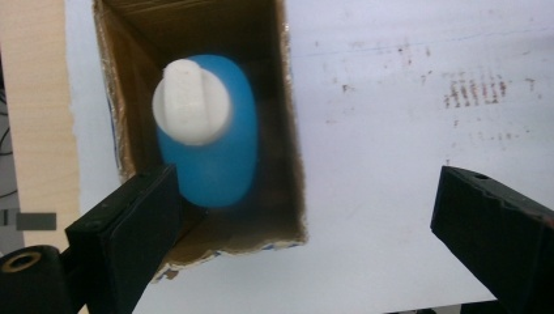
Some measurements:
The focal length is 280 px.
Looking from the camera, how much further away is pixel <34, 85> than the white cap @ <191, 100>? 215 millimeters.
Is pixel <299, 266> farther from the camera than the blue bottle @ <216, 145>, or is it the other way around? Pixel <299, 266>.
Give the depth of pixel <143, 149> relative to the camera. 175 millimeters.
